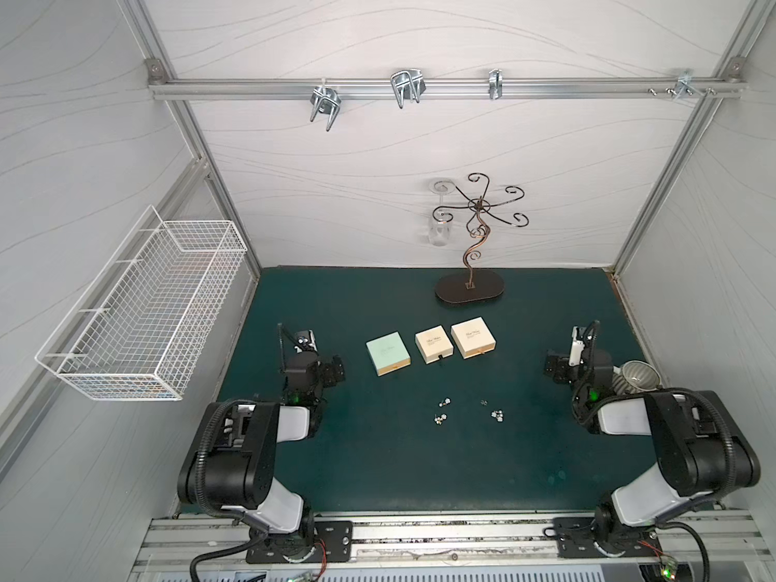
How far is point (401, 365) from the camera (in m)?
0.979
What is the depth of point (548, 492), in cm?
82.8
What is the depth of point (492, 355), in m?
1.037
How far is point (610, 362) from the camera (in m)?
0.743
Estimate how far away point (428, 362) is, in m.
1.003
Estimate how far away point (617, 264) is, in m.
1.251
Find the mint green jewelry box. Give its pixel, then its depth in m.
(388, 353), 0.998 m
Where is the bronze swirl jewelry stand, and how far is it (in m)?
(480, 220), 0.988 m
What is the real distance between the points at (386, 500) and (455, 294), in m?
0.605
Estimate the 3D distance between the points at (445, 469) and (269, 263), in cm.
85.6
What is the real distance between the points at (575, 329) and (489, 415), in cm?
28.9
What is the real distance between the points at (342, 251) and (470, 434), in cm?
69.0
